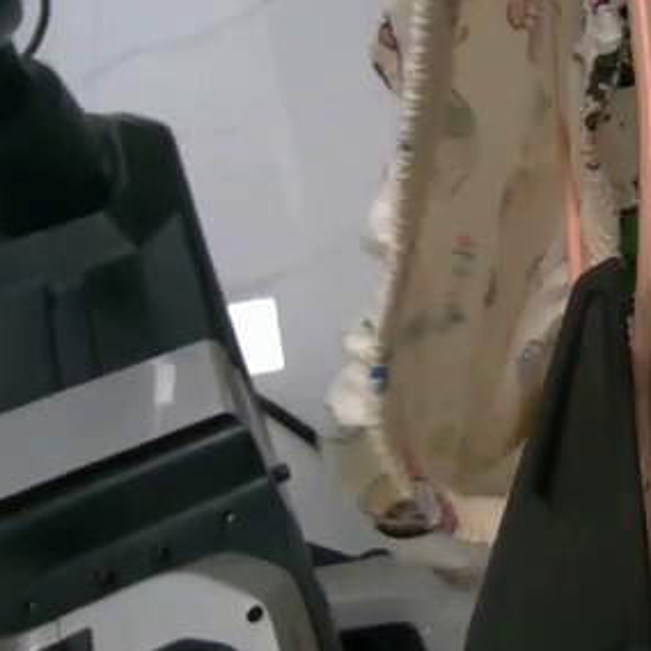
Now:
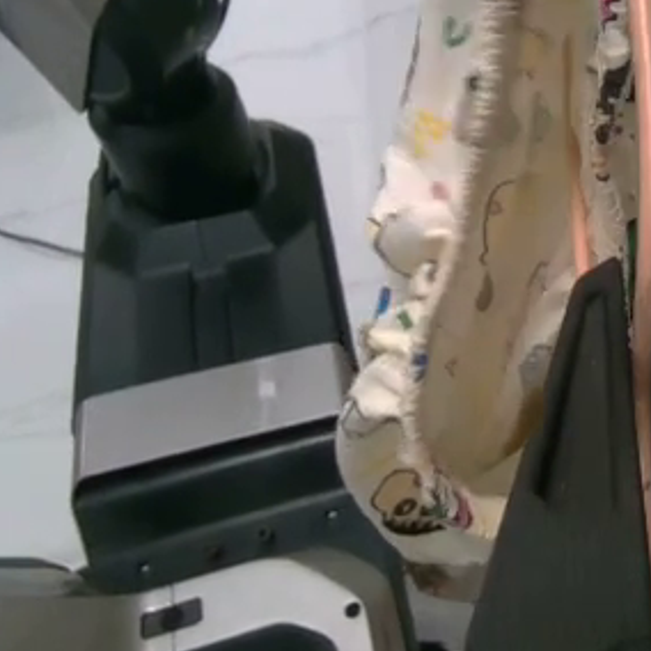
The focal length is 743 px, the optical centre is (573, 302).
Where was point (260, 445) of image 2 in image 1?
[140, 458]
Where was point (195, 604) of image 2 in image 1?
[85, 634]
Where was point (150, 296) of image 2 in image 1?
[3, 318]
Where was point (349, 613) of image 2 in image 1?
[251, 617]
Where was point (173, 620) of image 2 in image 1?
out of view
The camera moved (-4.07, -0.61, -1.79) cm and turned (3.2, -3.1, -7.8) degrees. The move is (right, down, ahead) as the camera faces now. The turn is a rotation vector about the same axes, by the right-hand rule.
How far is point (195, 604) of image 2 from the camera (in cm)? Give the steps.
In image 1: (85, 634)
Lens distortion: too large to triangulate
Estimated depth ≈ 34.8 cm
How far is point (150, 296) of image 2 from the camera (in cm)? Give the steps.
In image 1: (3, 318)
Lens distortion: too large to triangulate
Estimated depth ≈ 43.8 cm
